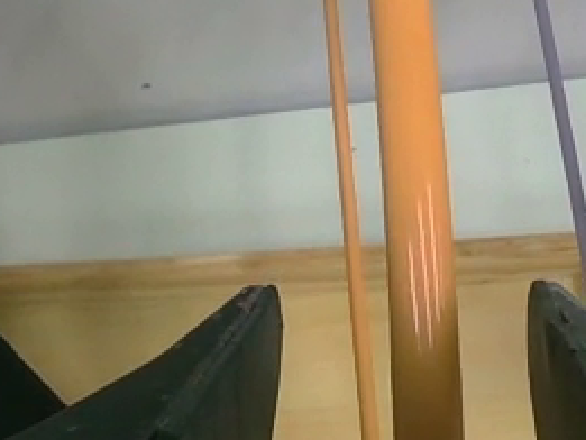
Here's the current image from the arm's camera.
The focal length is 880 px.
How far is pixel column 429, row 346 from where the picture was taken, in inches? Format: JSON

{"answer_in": 5.4}

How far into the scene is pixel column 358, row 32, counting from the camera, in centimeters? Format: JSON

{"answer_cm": 67.4}

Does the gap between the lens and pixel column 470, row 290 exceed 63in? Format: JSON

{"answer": false}

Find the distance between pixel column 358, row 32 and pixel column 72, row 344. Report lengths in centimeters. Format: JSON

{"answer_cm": 30.9}

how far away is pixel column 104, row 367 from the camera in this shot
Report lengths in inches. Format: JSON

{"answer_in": 24.3}

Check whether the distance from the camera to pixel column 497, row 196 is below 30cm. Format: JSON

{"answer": false}

